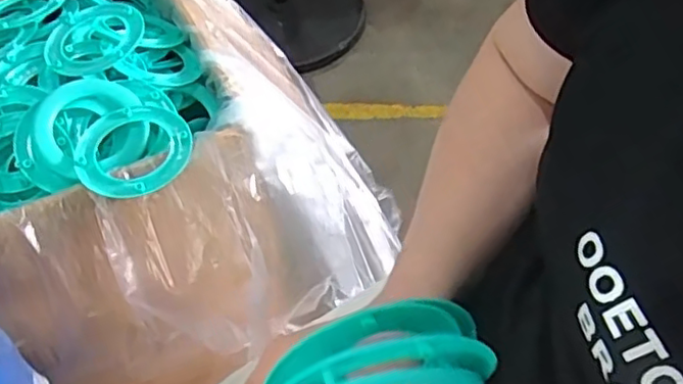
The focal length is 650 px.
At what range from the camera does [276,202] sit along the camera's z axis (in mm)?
565

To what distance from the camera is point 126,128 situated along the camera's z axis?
0.605 metres

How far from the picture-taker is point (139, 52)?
68.6 cm

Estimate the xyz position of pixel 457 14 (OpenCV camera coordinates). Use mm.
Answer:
(304, -469, 1718)

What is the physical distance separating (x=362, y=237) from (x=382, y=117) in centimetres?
78.0

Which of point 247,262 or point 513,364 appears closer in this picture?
point 513,364

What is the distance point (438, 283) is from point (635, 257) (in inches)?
6.42

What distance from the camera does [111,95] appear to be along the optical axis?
2.019 feet

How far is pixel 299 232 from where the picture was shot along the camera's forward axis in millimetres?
582

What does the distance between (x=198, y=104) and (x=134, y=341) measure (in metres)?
0.250

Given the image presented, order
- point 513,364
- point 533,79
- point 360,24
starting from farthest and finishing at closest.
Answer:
point 360,24 > point 533,79 > point 513,364

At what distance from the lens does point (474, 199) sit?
1.330 feet

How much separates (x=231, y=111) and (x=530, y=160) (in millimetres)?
304

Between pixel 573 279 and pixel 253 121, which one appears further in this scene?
pixel 253 121

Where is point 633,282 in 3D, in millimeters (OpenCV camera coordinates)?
(102, 31, 238)

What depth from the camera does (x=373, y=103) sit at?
4.813 feet

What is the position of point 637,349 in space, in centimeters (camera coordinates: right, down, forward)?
(10.2, 5.4, 23.6)

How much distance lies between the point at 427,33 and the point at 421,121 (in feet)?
1.136

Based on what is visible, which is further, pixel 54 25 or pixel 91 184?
pixel 54 25

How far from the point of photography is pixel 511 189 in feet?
1.319

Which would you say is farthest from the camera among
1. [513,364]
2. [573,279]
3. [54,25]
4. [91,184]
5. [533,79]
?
[54,25]

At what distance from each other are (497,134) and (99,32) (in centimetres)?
47.8

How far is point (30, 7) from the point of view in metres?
0.738
